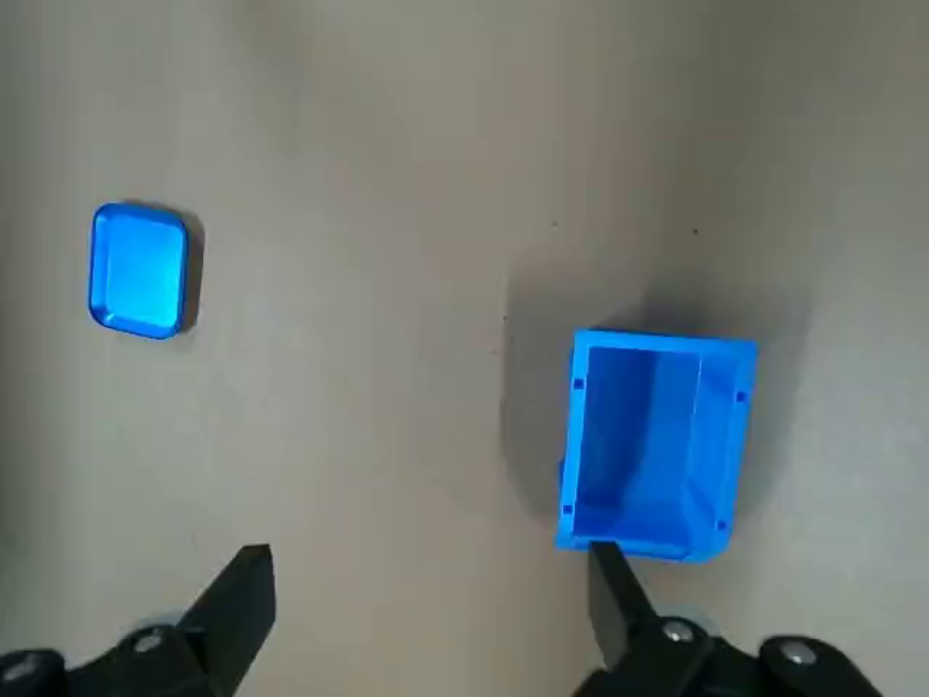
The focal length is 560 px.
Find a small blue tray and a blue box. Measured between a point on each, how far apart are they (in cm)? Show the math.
Small blue tray: at (140, 272), depth ≈ 48.1 cm
Blue box: at (653, 443), depth ≈ 44.3 cm
Gap in the image plane ≈ 45.2 cm
Depth gap = 48.1 − 44.3 = 3.8 cm
Distance = √(gap in the image plane² + depth gap²) = √(45.2² + 3.8²) = 45.4 cm
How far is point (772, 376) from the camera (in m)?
0.424
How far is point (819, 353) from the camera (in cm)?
41.6
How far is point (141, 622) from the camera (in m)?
0.555
